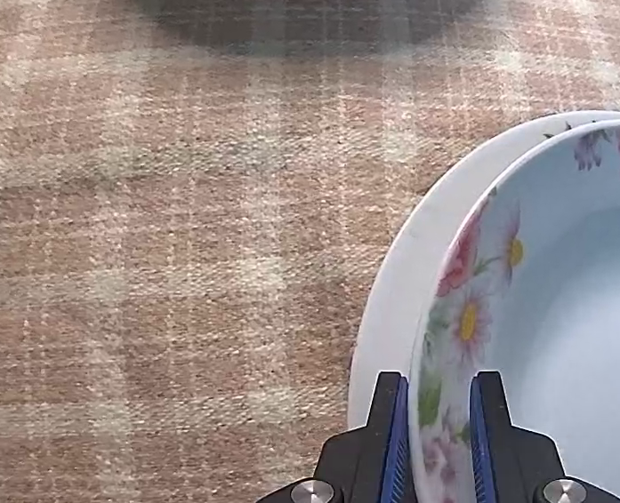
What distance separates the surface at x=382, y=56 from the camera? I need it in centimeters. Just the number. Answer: 18.7
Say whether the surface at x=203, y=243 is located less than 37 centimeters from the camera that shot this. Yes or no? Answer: Yes
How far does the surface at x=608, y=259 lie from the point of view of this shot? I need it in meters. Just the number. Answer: 0.155
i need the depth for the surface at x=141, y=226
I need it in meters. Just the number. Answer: 0.163
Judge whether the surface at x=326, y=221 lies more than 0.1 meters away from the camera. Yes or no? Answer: Yes
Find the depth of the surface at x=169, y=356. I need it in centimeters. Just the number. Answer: 15.3
